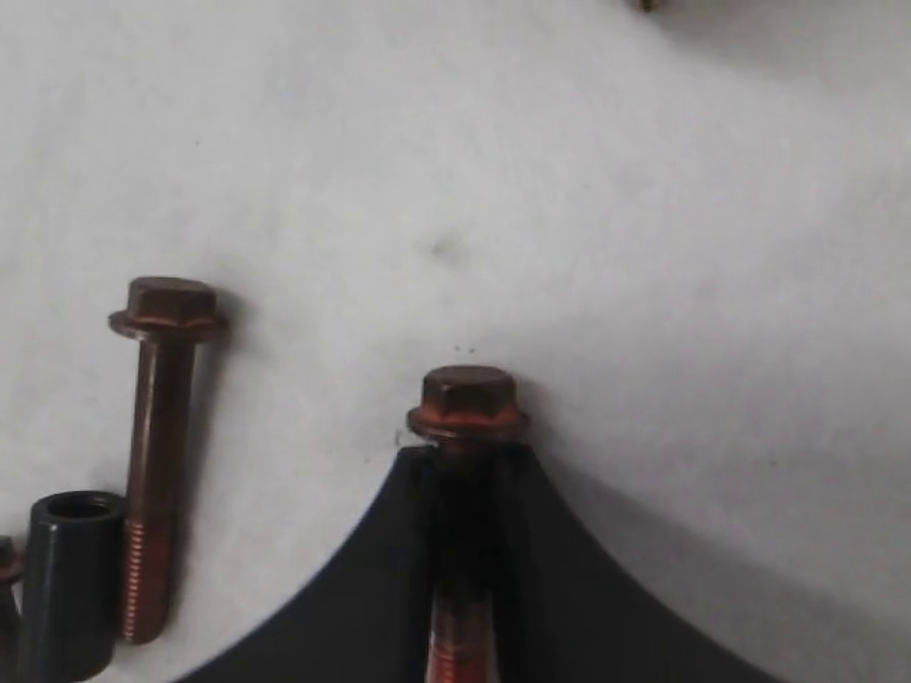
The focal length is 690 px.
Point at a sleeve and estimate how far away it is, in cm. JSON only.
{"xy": [71, 584], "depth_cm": 13.1}
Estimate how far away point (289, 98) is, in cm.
13.1
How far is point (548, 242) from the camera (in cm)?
11.7
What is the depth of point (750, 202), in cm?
10.7
